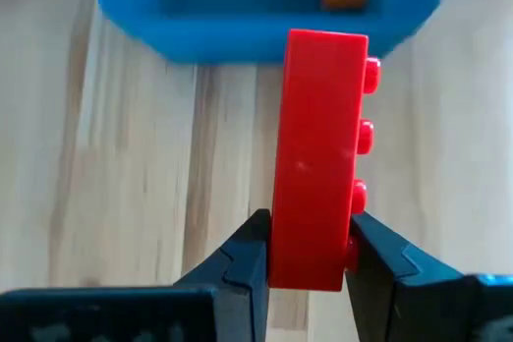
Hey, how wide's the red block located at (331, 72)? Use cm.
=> 1.9 cm, roughly.
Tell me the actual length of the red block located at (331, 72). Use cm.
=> Looks like 6.5 cm.
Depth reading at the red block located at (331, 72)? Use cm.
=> Somewhere near 7.7 cm.
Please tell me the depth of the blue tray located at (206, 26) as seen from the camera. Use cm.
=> I'd estimate 17.3 cm.
